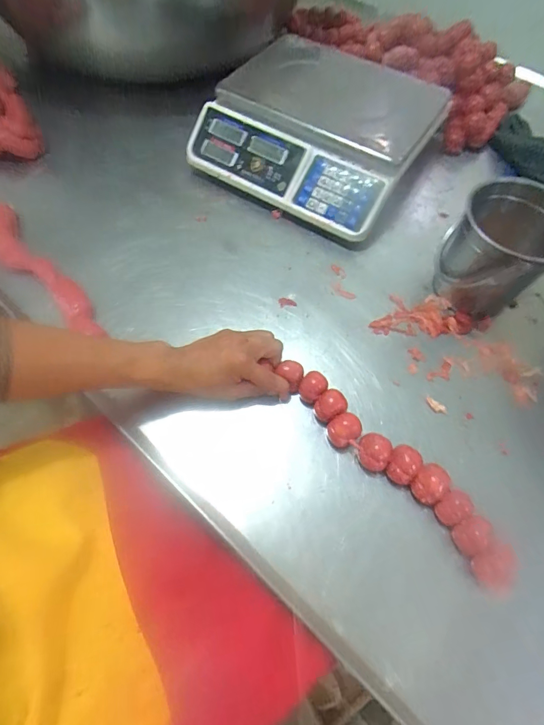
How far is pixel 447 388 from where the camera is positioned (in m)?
0.50

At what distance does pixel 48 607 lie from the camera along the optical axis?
1.176 ft

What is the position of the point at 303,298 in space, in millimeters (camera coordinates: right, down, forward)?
(44, -90, 557)

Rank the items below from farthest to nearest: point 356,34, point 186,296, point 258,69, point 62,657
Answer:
point 356,34 > point 258,69 > point 186,296 > point 62,657

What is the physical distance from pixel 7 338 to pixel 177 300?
259mm

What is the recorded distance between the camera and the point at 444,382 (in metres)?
0.50

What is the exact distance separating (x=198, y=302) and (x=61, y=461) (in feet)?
0.89

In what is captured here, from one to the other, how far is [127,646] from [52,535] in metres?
0.13

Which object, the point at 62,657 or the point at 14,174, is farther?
the point at 14,174

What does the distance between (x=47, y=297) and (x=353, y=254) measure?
447 mm

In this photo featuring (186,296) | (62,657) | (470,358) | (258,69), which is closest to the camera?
(62,657)

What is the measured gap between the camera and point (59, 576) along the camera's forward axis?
377 millimetres

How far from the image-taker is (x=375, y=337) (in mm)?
532

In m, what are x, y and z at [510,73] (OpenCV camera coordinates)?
(0.441, -0.536, 0.732)

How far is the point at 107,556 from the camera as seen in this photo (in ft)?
1.34

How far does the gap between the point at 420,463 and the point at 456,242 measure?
11.73 inches

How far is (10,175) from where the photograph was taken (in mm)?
655

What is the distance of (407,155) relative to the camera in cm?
57.4

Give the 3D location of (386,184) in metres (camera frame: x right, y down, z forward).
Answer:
(0.163, -0.254, 0.566)

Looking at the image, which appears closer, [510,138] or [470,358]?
[470,358]

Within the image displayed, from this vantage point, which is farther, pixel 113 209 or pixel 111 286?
pixel 113 209

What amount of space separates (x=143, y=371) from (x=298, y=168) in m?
0.38

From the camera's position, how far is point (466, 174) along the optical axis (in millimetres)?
698
